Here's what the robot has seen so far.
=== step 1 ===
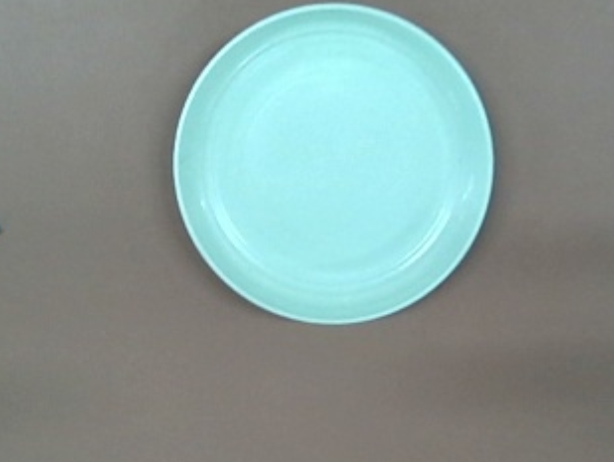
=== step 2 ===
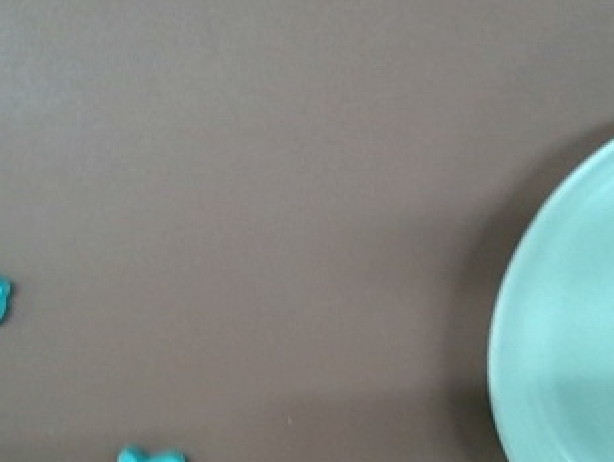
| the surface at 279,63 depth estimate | 30.3 centimeters. |
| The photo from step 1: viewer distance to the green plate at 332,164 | 50.2 centimeters. |
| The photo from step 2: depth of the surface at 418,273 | 30.9 centimeters. |
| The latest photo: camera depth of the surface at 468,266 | 30.8 centimeters. |
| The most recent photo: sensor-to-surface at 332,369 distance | 31.6 centimeters. |
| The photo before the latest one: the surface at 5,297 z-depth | 52.9 centimeters. |
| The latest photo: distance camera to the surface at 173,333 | 31.8 centimeters. |
